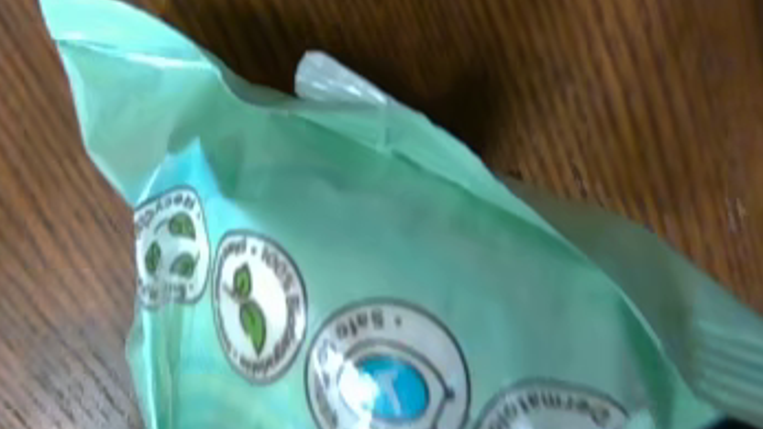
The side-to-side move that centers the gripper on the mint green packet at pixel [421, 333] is 1.1 cm right.
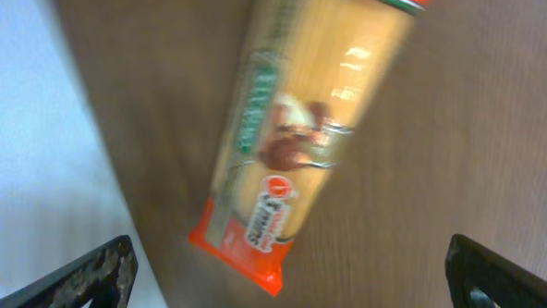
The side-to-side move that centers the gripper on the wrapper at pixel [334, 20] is 2.1 cm right.
